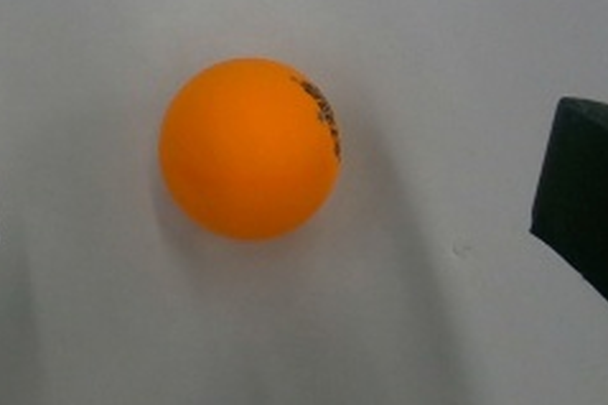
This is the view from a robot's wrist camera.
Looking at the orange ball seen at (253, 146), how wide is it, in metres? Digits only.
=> 0.038
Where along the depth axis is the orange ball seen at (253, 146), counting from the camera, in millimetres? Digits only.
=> 107
